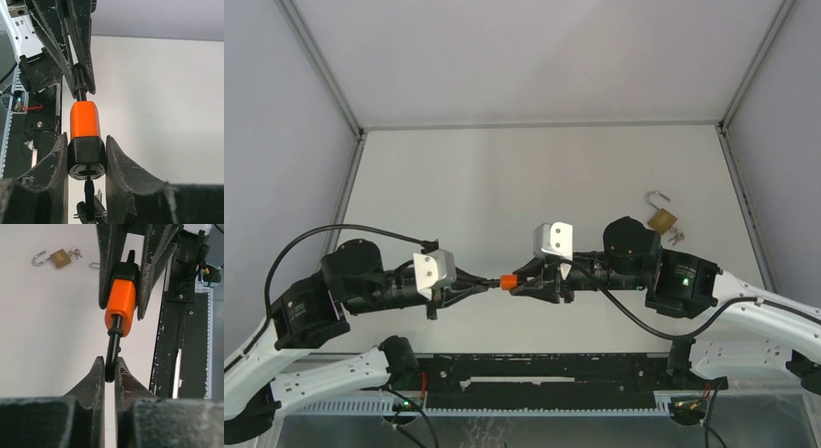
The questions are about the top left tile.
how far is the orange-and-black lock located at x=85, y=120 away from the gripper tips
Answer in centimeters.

about 2.9 cm

